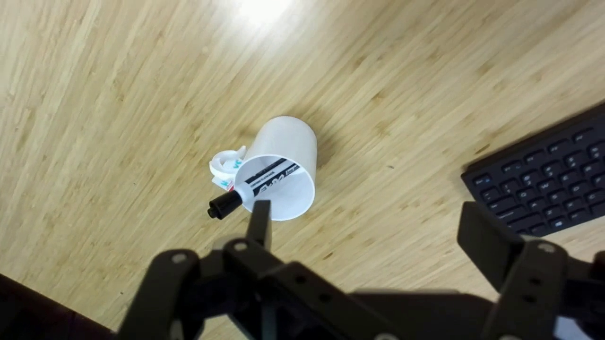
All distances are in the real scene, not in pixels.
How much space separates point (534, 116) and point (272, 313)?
34.3cm

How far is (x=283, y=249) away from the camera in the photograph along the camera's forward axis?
46.7 cm

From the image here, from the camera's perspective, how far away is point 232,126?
1.213 ft

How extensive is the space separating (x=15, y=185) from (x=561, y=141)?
63.1cm

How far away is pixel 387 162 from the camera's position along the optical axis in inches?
14.82

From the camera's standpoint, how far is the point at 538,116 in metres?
0.332

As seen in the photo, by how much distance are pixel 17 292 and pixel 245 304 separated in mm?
1087

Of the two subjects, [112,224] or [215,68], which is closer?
[215,68]

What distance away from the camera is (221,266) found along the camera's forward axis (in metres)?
0.112

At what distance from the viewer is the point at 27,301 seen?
0.913 metres

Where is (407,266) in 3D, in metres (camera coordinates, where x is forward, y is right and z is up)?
(0.461, 0.139, -0.126)

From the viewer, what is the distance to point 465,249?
0.155m

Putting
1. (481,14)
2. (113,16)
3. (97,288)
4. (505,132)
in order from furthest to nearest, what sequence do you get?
(97,288) > (505,132) > (113,16) > (481,14)

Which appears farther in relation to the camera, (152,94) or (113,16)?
(152,94)

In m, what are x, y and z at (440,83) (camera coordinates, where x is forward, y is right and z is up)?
(0.322, 0.129, 0.082)

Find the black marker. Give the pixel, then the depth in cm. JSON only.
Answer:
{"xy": [226, 204], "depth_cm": 29.0}

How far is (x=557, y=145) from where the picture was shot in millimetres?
322

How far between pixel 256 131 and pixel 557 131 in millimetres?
291
